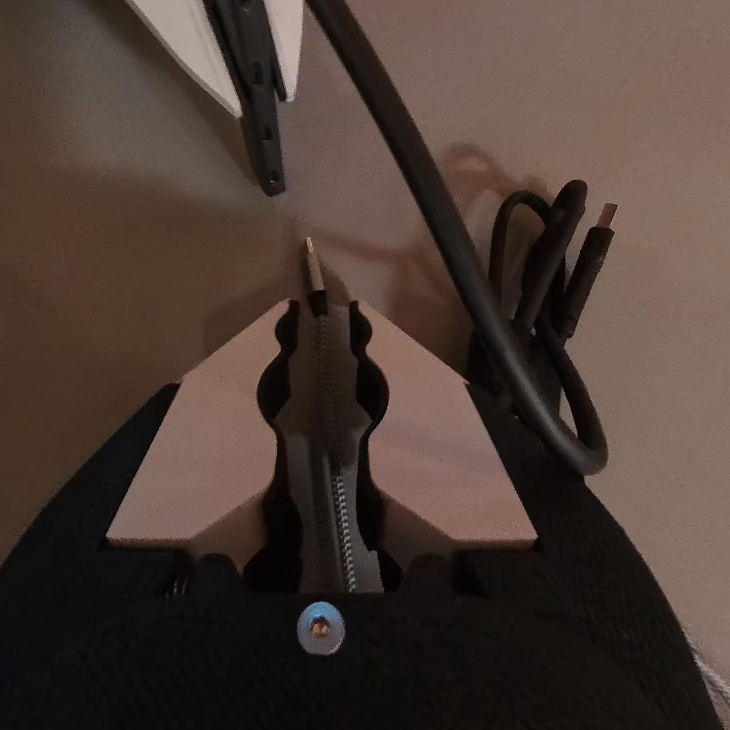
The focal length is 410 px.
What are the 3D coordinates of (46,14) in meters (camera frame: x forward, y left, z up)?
(0.158, 0.139, 0.154)

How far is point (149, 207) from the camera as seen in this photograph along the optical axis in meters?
0.153

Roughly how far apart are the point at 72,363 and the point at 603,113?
9.38 inches

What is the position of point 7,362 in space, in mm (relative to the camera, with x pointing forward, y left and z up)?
(139, 131, 1)

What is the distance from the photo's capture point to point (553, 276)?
0.458 feet

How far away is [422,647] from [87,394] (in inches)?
5.58

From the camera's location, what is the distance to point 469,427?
3.43 inches

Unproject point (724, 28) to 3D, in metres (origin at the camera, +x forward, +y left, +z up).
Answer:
(0.195, -0.161, 0.154)

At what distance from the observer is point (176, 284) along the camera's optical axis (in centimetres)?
15.1

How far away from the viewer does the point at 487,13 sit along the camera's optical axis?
0.183 m

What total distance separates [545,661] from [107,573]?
58mm

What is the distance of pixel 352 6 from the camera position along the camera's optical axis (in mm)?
176

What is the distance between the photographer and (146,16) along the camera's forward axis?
0.306 feet

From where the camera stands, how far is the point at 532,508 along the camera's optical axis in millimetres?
73

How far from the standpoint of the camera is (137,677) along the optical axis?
0.046 meters

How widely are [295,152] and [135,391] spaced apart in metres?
0.113

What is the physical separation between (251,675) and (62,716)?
1.9 cm
